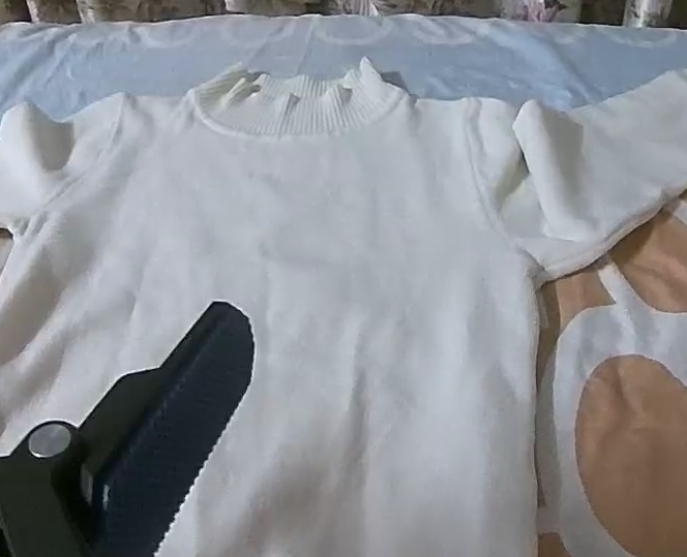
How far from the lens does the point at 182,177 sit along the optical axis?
1.596 ft

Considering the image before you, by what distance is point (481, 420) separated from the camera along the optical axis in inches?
13.03

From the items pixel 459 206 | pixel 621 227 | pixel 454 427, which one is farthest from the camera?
pixel 459 206

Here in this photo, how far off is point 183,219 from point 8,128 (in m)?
0.212

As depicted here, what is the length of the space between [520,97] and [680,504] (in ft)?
1.217

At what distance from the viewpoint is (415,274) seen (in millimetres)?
405

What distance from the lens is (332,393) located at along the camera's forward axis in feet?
1.174

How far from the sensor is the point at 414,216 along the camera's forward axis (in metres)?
0.437

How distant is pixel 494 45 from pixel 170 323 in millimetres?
403

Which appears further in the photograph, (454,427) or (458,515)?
(454,427)

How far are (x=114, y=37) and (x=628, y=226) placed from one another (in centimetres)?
57.0

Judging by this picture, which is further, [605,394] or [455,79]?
[455,79]

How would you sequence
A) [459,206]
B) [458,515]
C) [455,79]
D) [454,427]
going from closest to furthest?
[458,515] < [454,427] < [459,206] < [455,79]

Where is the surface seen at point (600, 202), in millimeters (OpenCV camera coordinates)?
(176, -50, 412)

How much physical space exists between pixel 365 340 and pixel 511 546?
146 millimetres

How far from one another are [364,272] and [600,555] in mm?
223

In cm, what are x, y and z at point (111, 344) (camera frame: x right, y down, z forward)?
(-15.0, 4.8, 39.1)

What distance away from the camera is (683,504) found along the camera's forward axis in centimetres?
28.6

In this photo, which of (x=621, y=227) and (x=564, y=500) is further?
(x=621, y=227)

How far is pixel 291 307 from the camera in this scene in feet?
1.312

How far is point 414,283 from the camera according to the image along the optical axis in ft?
1.312

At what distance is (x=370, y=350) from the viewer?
373 millimetres

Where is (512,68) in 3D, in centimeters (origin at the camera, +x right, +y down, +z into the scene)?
(15.4, -19.3, 55.2)
